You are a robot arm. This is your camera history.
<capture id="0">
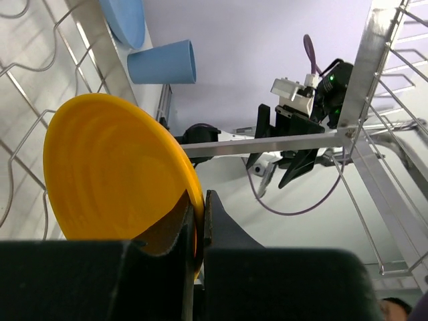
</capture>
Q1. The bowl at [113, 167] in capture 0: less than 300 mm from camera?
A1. yes

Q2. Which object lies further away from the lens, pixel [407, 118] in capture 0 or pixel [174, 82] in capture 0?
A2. pixel [407, 118] in capture 0

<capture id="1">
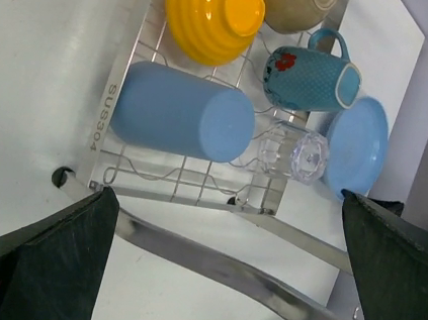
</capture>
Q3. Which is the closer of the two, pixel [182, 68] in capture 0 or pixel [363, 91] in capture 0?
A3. pixel [363, 91] in capture 0

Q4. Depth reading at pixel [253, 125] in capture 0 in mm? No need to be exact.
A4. around 1028 mm

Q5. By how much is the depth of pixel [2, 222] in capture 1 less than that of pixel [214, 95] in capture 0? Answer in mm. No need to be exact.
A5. 509 mm

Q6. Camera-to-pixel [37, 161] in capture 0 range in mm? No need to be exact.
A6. around 256 mm

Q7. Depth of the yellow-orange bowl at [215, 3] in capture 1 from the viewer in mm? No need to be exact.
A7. around 385 mm

